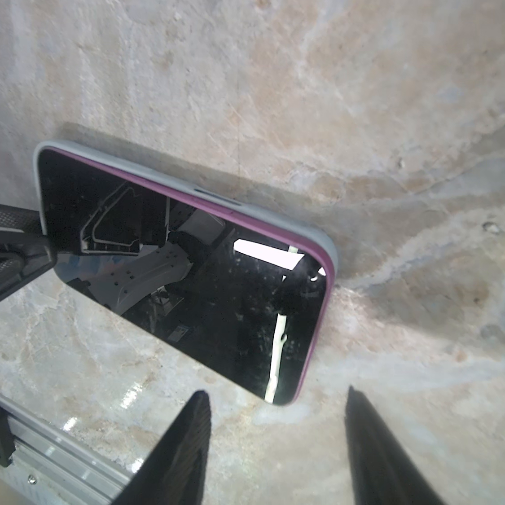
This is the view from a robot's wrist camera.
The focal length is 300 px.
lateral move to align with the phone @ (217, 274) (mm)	22 to the left
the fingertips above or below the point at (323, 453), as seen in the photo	above
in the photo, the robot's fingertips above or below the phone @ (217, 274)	below
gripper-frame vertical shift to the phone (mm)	21 up
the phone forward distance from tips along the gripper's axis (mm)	40
